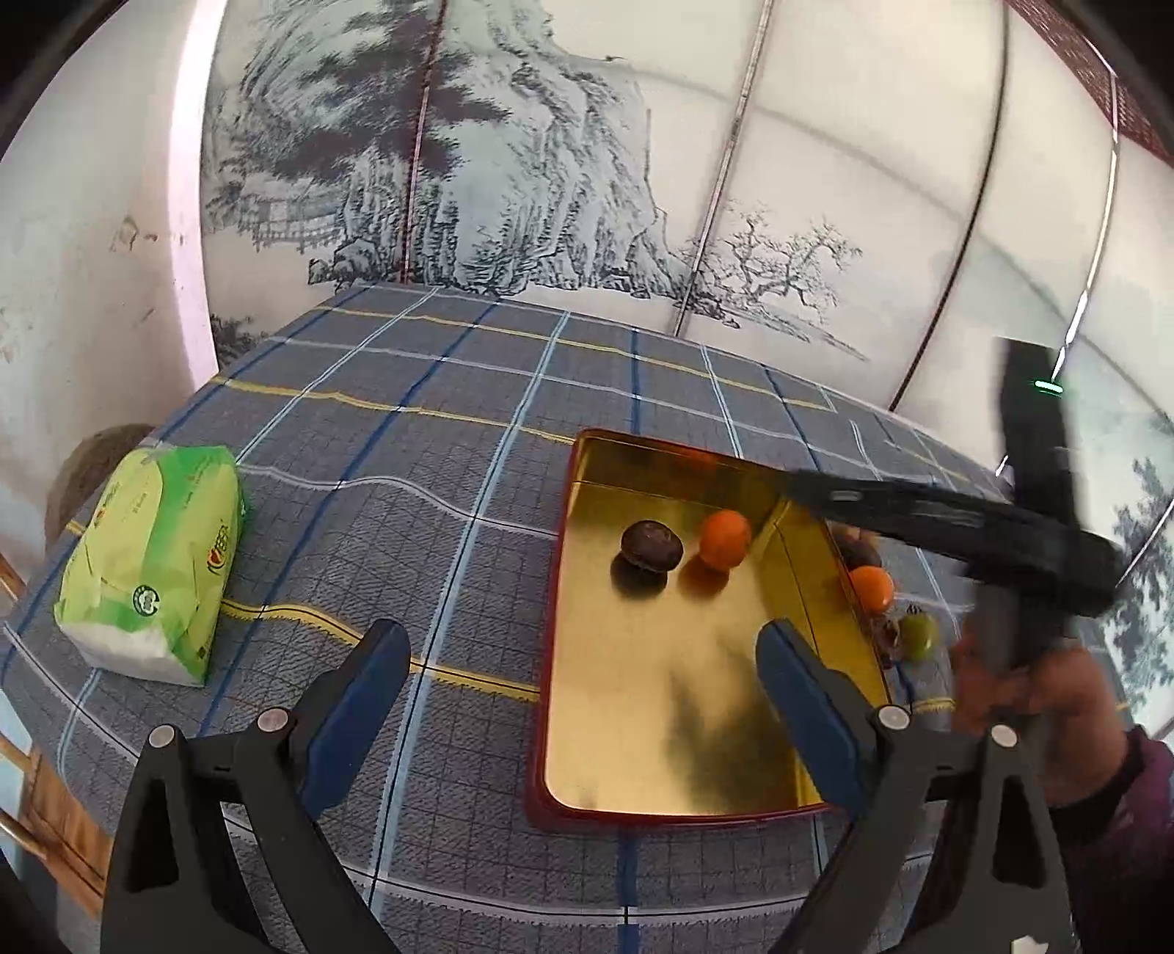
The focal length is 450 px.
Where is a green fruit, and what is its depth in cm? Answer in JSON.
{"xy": [919, 627], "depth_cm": 24.8}
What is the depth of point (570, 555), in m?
0.281
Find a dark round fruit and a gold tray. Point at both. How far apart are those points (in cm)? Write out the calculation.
Dark round fruit: pixel (650, 544), depth ~ 27.0 cm
Gold tray: pixel (658, 723), depth ~ 20.7 cm
Difference across the image ~ 8.6 cm
Depth difference = 27.0 - 20.7 = 6.3 cm
Total distance = sqrt(difference across the image**2 + depth difference**2) = sqrt(8.6**2 + 6.3**2) = 10.7 cm
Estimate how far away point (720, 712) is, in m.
0.217
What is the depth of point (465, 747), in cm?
17.9
